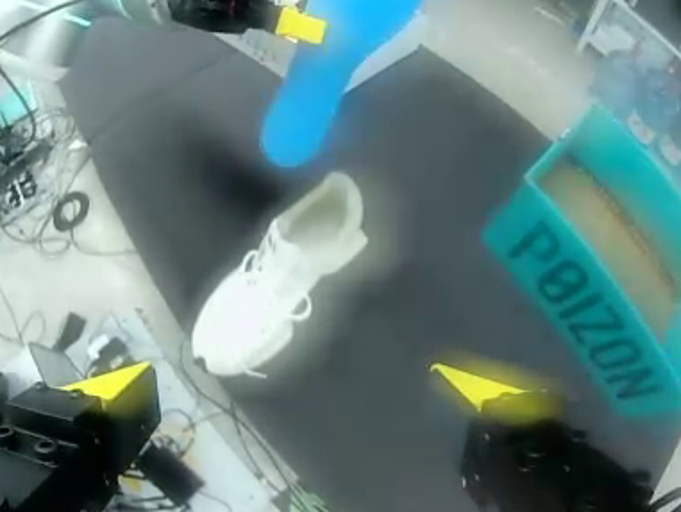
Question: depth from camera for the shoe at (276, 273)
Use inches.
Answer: 16

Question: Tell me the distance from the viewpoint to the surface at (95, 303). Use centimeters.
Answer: 120

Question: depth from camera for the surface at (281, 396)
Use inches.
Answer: 18

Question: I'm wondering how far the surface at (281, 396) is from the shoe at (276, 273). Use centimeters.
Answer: 16

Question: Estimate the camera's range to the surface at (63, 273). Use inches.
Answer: 48

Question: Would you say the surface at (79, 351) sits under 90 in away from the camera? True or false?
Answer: True.

